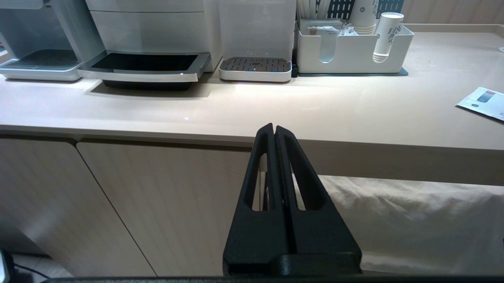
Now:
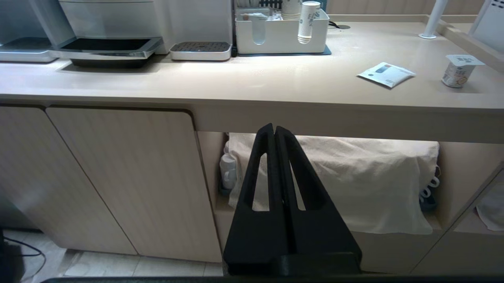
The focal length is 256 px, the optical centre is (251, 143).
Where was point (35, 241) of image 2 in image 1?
[48, 269]
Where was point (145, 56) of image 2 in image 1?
[193, 79]
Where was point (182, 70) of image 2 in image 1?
[238, 94]
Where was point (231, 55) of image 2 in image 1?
[292, 75]
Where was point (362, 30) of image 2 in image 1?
[429, 43]
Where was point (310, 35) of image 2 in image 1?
[387, 53]
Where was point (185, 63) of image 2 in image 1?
[237, 85]
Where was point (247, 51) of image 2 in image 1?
[309, 70]
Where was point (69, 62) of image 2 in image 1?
[99, 81]
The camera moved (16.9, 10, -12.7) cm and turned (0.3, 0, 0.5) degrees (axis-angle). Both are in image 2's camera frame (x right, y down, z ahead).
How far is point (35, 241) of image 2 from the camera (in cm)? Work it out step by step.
Match in image 1: (48, 269)
Lens distortion: small
Without the rotation = (48, 269) rotated by (-0.3, 0, -0.5) degrees = (49, 272)
Shift in y = 272 - 241 = 31 px
Pixels from centre = 272 - 143 = 129 px
Depth = (focal length · move down - pixels from centre · move ahead) / shift = (256 · 10 - 129 · (-12.7)) / 31 = (2560 - (-1638.3)) / 31 = 4198.3 / 31 = 135.4 cm
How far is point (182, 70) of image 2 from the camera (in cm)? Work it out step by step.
Match in image 1: (238, 94)
Lens distortion: small
Without the rotation = (238, 94) rotated by (-0.3, 0, -0.5) degrees = (238, 96)
Shift in x = 238 - 182 = 56 px
Pixels from centre = 238 - 251 = -13 px
Depth = (focal length · move right - pixels from centre · move ahead) / shift = (256 · 16.9 - (-13) · (-12.7)) / 56 = (4326.4 - 165.1) / 56 = 4161.3 / 56 = 74.3 cm
